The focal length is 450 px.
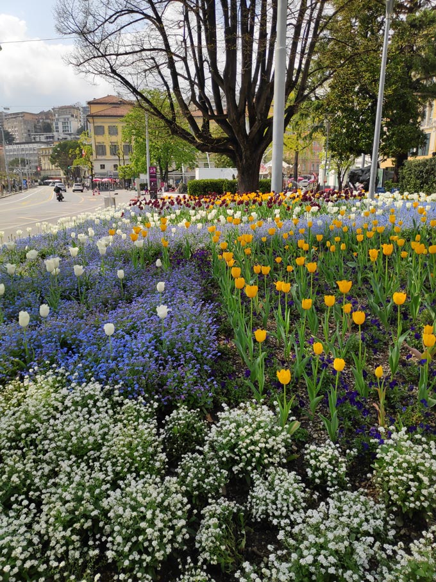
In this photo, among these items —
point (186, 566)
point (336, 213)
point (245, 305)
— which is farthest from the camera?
point (336, 213)

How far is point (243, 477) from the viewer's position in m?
2.57

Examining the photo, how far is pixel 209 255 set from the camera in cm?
623

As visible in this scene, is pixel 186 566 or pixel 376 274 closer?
pixel 186 566

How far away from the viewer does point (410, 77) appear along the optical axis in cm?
2722

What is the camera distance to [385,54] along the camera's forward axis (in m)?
14.6

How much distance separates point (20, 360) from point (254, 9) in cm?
1358

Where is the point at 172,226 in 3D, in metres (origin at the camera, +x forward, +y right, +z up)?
(7.28, -0.74, 1.05)

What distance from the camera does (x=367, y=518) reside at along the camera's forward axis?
83.5 inches

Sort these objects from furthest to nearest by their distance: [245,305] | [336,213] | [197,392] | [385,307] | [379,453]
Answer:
[336,213] > [245,305] > [385,307] > [197,392] > [379,453]

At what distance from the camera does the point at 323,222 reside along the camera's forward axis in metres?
7.18

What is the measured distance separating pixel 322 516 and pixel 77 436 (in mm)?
1376

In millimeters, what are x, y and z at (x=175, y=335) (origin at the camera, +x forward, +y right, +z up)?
(3680, -353, -366)

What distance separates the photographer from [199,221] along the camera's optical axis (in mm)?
8141

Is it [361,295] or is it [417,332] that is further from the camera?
[361,295]

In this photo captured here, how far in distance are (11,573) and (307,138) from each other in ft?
112

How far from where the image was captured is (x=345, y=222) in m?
6.75

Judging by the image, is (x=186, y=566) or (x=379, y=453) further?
(x=379, y=453)

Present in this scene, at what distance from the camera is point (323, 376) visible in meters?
3.19

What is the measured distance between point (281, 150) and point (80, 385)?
25.9 ft

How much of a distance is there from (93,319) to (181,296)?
874 millimetres

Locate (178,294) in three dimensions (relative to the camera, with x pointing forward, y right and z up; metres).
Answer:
(4.53, -0.40, -0.03)

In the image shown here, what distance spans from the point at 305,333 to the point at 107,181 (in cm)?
7366
